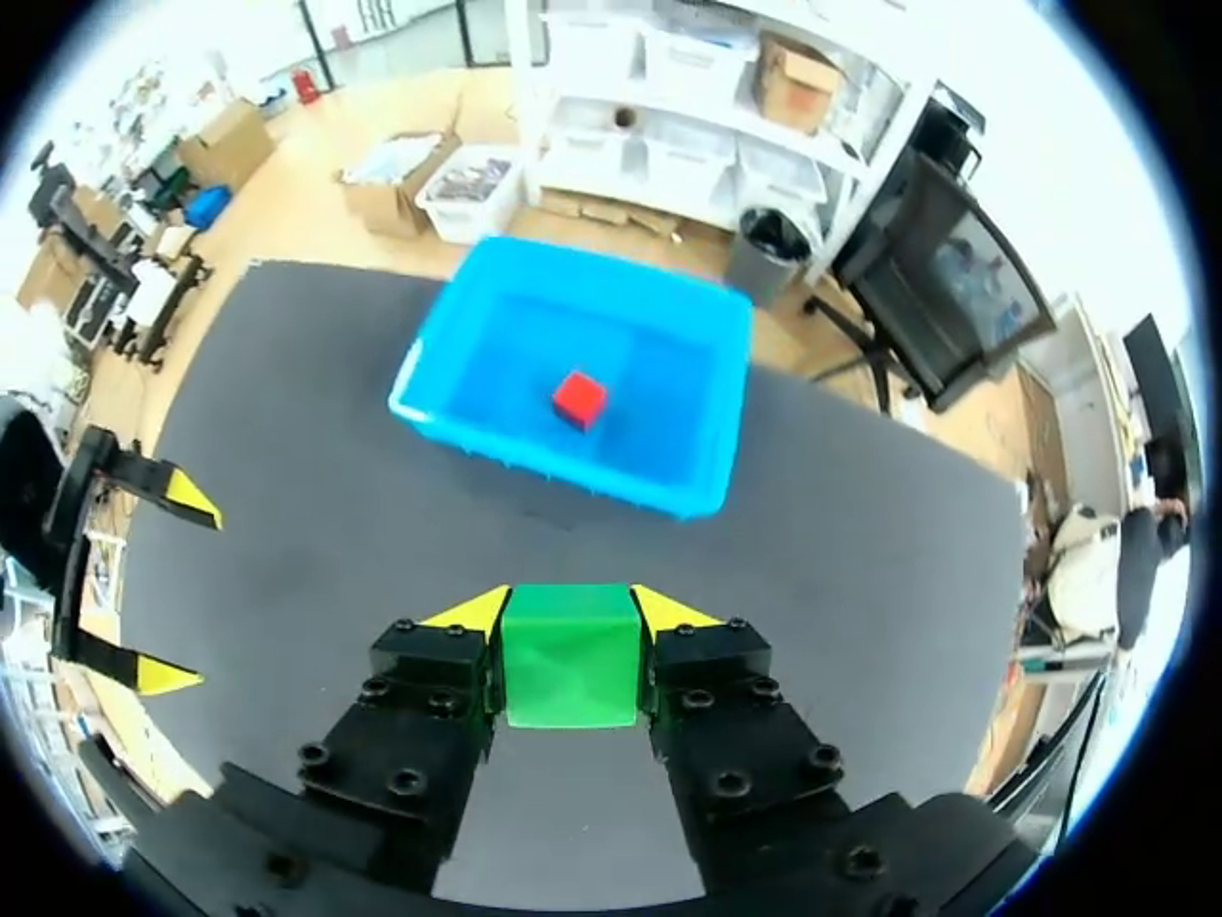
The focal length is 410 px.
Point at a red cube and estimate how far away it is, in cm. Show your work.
Location: (577, 400)
Edges: (561, 386), (601, 413)
Size in the image = √((601 - 561)² + (413 - 386)²) = 48 px
Real size ≈ 3.5 cm
Distance = focal length · real size / size in the image = 410 · 3.5 / 48 = 29.9 cm
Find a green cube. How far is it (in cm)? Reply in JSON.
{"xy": [568, 660], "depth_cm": 8.8}
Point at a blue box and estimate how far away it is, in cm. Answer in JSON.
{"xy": [430, 392], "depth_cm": 28.9}
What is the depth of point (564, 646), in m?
0.089
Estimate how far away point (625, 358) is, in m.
0.332
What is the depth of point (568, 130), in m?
1.001
